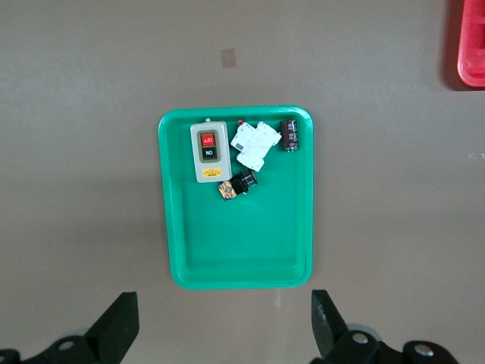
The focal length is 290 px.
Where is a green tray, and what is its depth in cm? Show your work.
Location: (250, 240)
Endpoints: (235, 106), (240, 288)
Span in pixels = √((240 - 235)² + (288 - 106)²) = 182 px
Actual span ≈ 33.2 cm
Depth = focal length × actual span / span in pixels = 290 × 33.2 / 182 = 52.9 cm
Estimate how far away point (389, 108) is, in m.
0.514
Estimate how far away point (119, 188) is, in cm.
54.7
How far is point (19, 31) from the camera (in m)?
0.493
